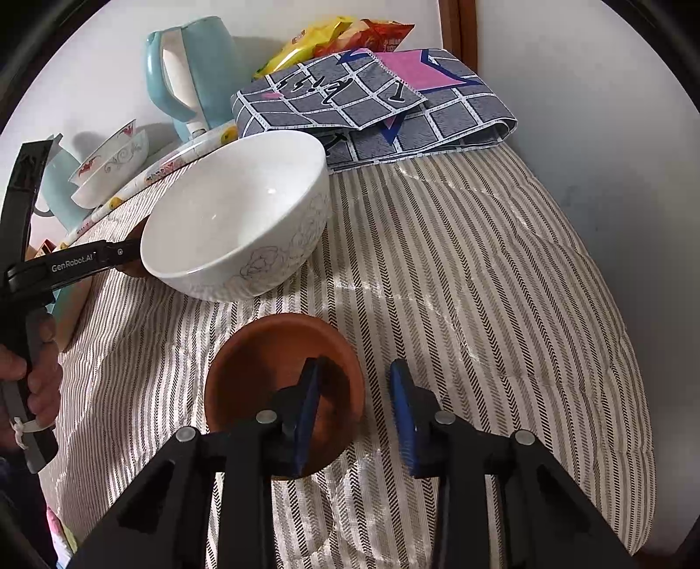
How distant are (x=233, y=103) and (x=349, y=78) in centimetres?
13.0

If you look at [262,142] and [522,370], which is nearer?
[522,370]

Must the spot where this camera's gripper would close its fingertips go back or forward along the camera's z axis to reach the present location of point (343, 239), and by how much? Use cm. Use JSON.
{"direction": "forward", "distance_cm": 4.2}

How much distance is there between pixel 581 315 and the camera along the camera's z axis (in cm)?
12.0

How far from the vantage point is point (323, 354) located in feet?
0.379

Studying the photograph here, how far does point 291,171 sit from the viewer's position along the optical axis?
6.16 inches

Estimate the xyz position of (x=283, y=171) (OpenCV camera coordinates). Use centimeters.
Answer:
(-4.8, -8.4, 16.0)

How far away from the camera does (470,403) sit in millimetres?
112

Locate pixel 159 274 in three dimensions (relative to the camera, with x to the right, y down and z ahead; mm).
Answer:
(-93, -11, 102)

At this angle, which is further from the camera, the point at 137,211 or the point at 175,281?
the point at 137,211

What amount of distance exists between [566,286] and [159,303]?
29.2cm

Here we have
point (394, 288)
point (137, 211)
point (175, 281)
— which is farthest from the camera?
point (137, 211)

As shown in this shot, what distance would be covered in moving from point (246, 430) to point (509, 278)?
152mm

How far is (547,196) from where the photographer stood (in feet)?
0.553

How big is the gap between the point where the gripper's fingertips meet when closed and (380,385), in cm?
1.3

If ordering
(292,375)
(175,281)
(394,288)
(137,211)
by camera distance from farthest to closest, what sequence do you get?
(137,211) > (394,288) > (292,375) > (175,281)

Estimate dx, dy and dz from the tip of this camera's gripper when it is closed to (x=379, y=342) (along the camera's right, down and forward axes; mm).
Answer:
(11, -14, 5)

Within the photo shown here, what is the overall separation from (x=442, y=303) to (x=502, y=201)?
0.103m

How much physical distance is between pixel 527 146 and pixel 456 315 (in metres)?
0.361

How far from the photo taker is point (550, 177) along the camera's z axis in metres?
0.280

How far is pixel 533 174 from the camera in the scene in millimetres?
186

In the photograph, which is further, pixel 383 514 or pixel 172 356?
pixel 172 356

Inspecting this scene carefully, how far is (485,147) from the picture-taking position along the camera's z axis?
201mm

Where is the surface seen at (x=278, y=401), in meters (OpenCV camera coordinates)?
(-0.026, 0.036, 0.085)

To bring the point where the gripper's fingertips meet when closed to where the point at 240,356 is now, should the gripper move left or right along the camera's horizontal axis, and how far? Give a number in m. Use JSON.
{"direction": "left", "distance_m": 0.055}

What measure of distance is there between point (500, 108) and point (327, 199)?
7.41 inches

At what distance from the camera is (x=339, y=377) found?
0.352 feet
